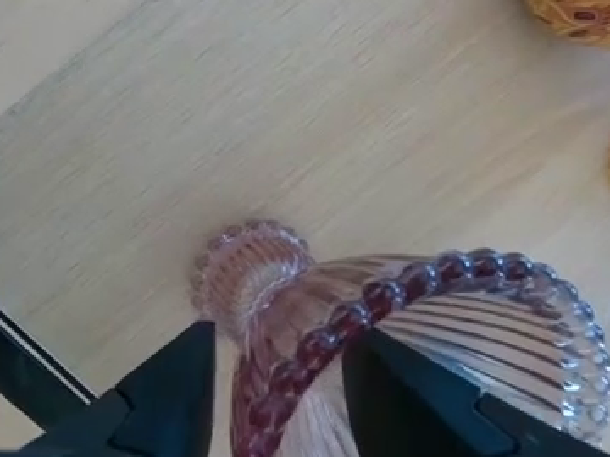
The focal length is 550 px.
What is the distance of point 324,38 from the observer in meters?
0.157

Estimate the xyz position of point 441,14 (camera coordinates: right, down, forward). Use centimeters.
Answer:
(3.9, -6.3, 17.1)

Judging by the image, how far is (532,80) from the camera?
0.629ft

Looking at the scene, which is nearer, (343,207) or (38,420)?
(38,420)

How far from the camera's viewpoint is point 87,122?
134mm

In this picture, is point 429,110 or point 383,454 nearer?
point 383,454

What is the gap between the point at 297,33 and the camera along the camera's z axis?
0.501 ft

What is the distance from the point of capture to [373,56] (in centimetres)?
16.5

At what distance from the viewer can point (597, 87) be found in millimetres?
204

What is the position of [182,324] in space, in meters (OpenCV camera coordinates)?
(-0.036, 0.028, 0.157)

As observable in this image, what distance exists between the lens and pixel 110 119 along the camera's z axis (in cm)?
13.6

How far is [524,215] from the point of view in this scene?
205 millimetres

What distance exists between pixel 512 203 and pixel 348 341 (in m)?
0.125

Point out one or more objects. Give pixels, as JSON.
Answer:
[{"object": "pinkish-purple holder", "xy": [463, 325]}]

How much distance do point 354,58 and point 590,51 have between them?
8.9 centimetres

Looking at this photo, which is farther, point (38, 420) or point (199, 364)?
point (38, 420)
